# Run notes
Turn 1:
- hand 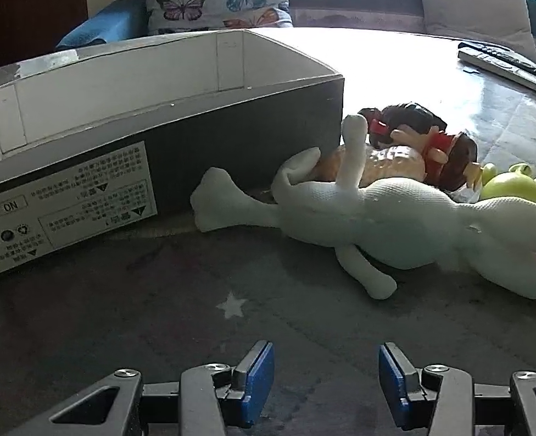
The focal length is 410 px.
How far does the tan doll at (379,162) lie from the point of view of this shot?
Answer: I'd say 0.255 m.
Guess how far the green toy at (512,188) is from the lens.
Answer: The camera is 0.221 m from the green toy at (512,188).
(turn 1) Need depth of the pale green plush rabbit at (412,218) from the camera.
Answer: The depth is 0.208 m.
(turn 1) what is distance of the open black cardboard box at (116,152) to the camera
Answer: 0.214 m, roughly.
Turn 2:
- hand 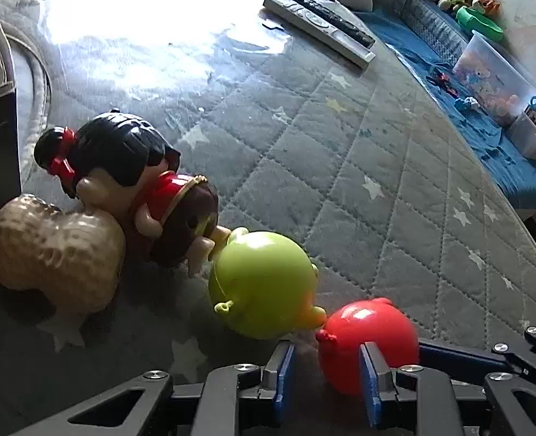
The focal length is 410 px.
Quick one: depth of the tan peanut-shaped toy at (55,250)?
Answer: 0.147 m.
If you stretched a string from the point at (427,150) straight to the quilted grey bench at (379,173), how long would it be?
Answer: About 0.108 m.
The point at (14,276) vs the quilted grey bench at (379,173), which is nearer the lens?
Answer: The point at (14,276) sits closer.
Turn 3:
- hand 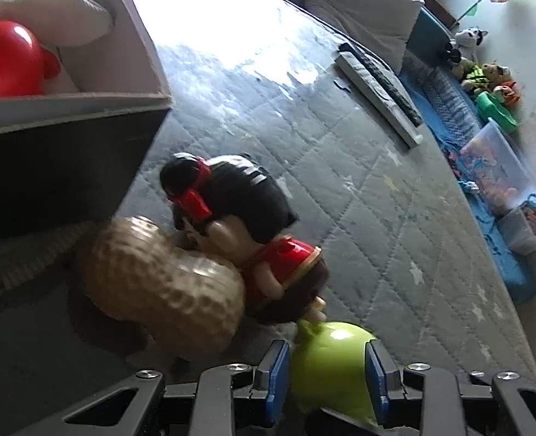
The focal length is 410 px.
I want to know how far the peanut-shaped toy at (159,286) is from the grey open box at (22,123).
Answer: Just about 0.075 m.
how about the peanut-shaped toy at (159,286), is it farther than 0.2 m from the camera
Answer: no
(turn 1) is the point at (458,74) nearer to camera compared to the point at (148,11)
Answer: yes
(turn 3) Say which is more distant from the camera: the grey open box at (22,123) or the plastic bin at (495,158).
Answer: My answer is the plastic bin.
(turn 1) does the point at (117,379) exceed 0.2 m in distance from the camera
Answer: no
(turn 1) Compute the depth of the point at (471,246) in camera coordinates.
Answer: Maybe 0.215 m.
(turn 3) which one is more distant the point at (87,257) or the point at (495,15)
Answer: It would be the point at (495,15).
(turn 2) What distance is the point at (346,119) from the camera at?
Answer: Depth: 0.373 m.
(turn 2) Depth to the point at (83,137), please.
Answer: It's roughly 0.172 m from the lens.
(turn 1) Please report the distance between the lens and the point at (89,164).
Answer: That's 0.209 m.
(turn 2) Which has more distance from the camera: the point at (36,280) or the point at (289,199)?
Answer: That's the point at (289,199).
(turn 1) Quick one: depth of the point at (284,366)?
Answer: It's roughly 0.185 m from the lens.
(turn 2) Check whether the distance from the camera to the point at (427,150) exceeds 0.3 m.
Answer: yes
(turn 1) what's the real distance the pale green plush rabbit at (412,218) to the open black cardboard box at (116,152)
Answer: Around 0.165 m.
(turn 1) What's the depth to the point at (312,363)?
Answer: About 0.187 m.
